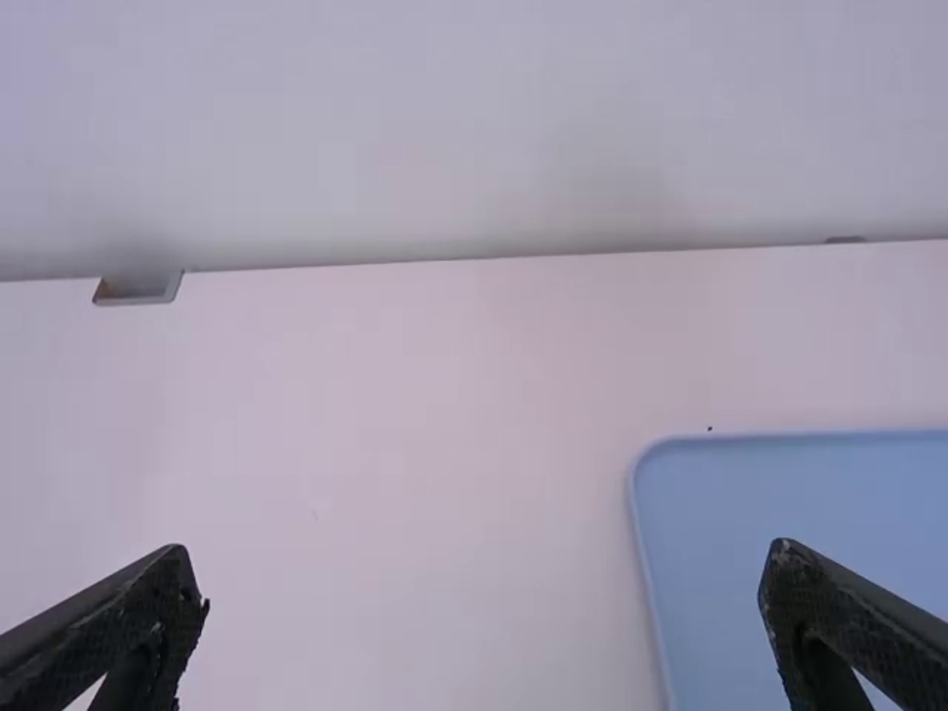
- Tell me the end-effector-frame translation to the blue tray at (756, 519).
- 15.9cm to the right, 15.3cm down, 19.0cm forward
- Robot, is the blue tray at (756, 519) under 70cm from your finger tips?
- yes
